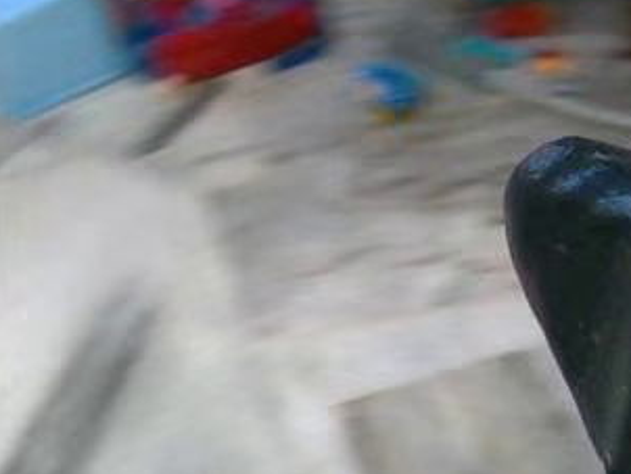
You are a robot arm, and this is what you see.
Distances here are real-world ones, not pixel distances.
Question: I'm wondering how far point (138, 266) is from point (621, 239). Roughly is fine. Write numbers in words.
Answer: One hundred one centimetres.

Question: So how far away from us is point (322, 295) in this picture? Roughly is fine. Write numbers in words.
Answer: One hundred four centimetres.

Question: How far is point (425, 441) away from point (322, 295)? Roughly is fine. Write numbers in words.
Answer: Twenty centimetres.

